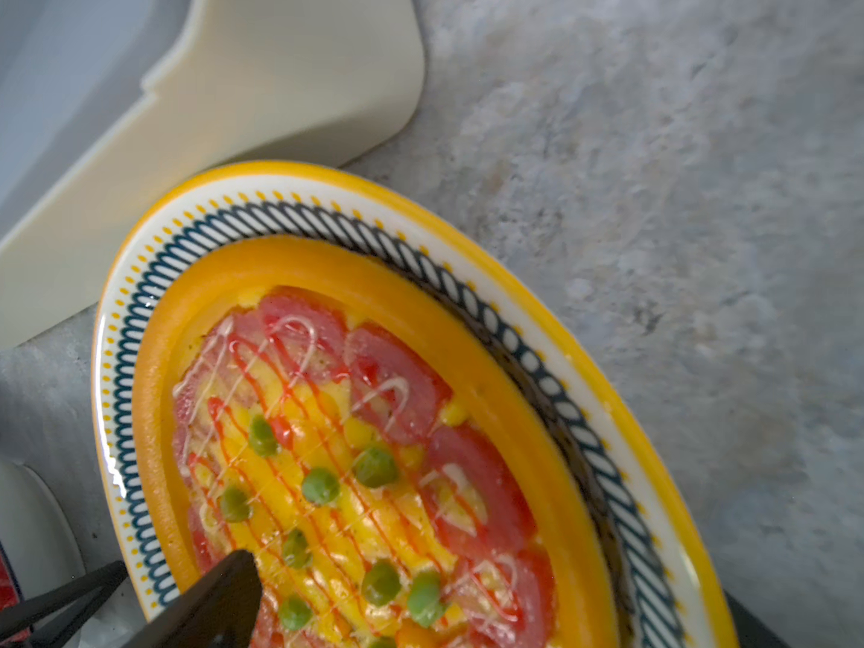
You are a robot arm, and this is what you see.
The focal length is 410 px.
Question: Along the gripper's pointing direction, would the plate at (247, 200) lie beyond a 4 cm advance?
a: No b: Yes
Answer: a

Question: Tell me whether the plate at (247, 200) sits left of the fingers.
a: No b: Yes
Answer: b

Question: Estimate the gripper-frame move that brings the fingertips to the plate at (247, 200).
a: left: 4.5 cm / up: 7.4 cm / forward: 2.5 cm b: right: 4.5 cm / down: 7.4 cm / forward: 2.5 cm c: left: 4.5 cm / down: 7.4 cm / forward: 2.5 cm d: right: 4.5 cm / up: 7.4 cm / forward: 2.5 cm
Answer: a

